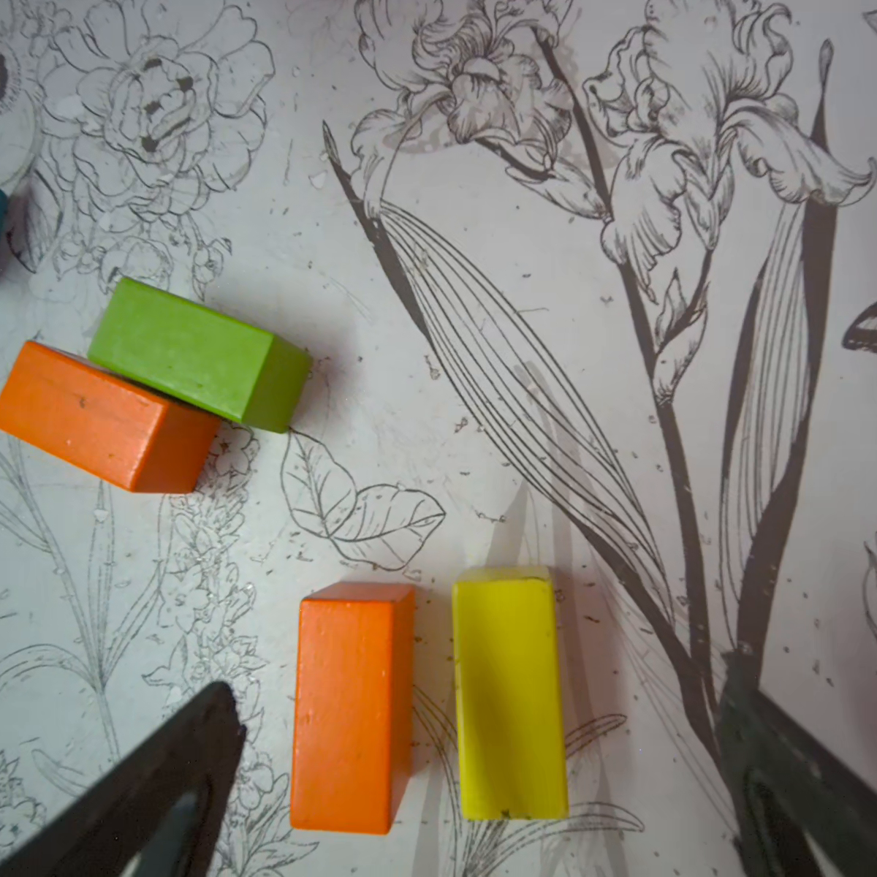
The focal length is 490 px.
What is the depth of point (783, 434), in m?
0.17
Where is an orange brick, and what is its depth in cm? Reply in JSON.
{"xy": [351, 750], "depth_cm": 14.2}
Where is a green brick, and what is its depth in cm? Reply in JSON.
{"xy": [166, 342], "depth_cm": 16.3}
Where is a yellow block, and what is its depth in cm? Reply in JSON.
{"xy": [503, 601], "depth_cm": 14.3}
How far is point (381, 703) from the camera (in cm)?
14.2
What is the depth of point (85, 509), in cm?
19.1
